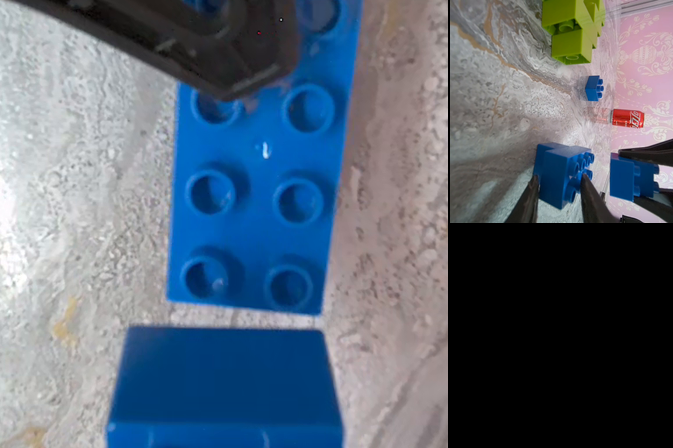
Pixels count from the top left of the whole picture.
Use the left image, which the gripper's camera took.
Taking depth into account, point [349, 277] and the long blue lego brick at pixel [254, 187] are 0.059m apart.
The long blue lego brick at pixel [254, 187] is at a depth of 0.112m.
Looking through the camera, point [397, 176] is about 0.150m away.
From where the picture was taken, point [45, 349] is about 0.173m away.
